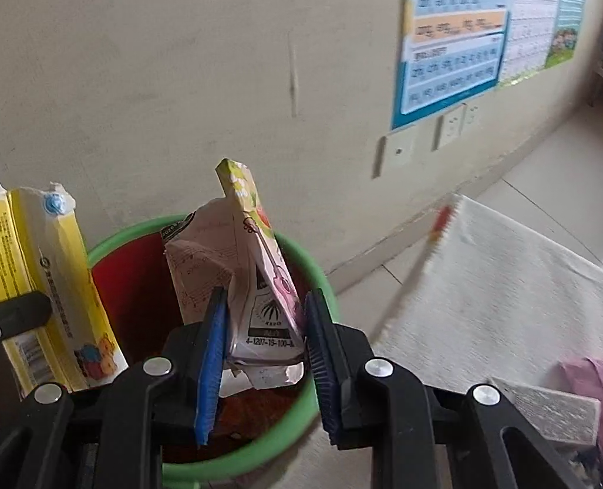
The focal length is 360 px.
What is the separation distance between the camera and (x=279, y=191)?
1.707 ft

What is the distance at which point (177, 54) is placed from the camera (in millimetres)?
300

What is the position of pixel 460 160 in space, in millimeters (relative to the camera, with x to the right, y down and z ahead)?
(407, -203, 833)

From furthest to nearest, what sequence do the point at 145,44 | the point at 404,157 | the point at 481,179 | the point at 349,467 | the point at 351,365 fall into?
1. the point at 481,179
2. the point at 404,157
3. the point at 145,44
4. the point at 349,467
5. the point at 351,365

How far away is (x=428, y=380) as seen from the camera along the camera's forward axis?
0.264m

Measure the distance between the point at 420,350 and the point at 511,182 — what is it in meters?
1.066

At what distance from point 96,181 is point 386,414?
0.372 metres

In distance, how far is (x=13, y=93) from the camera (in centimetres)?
22.2

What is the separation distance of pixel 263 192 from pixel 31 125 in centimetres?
31.9

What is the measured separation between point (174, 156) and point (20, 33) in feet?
0.721

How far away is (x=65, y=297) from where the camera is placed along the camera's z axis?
15.0cm

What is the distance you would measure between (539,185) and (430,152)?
27.35 inches

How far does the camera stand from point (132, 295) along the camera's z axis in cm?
36.3

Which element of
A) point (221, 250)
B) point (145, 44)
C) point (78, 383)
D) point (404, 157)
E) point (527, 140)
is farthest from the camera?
point (527, 140)

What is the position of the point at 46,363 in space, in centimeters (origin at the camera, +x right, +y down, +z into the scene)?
(-13.1, 6.6, 14.7)

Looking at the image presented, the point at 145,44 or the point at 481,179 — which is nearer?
the point at 145,44

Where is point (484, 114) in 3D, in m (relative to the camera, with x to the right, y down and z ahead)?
(0.460, -0.306, 0.766)

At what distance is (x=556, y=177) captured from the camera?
1109 mm

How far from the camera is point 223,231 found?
0.133 meters

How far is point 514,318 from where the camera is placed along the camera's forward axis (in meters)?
0.293

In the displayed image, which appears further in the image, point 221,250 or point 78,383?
point 78,383

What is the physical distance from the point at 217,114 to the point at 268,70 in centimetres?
7.7

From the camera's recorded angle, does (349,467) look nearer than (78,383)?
No
